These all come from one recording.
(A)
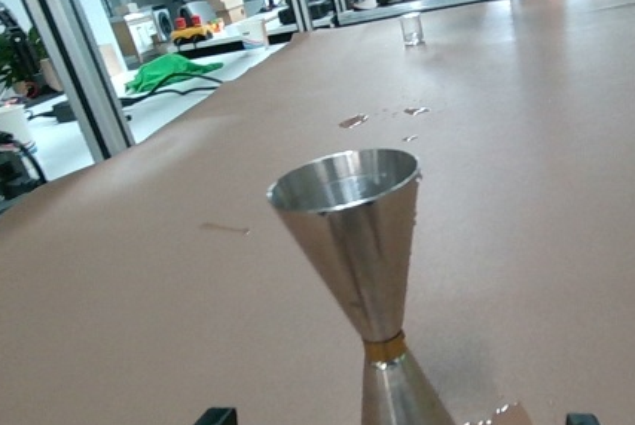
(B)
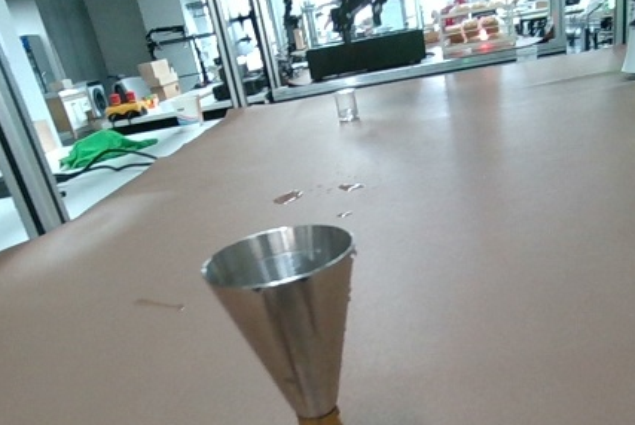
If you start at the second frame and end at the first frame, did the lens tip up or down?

down

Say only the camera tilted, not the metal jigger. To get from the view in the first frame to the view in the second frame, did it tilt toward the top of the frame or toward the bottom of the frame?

toward the top of the frame

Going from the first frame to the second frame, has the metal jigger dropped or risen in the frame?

dropped

